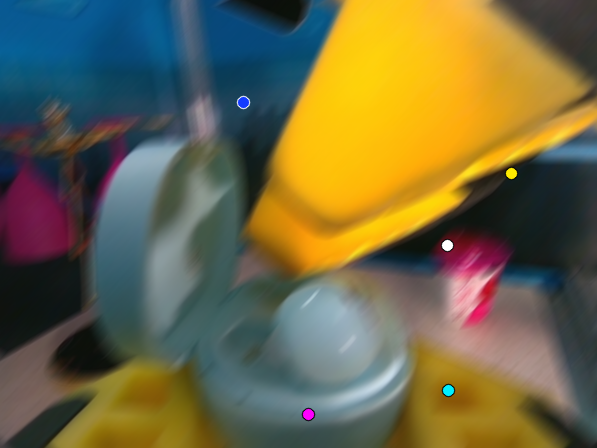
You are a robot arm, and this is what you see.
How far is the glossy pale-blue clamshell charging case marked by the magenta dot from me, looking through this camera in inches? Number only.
2.2
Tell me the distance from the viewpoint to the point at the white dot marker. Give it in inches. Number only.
19.7
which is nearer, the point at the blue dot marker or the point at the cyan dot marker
point at the cyan dot marker
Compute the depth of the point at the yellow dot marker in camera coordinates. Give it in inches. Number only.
24.2
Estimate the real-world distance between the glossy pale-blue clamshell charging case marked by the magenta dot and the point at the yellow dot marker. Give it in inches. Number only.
26.5
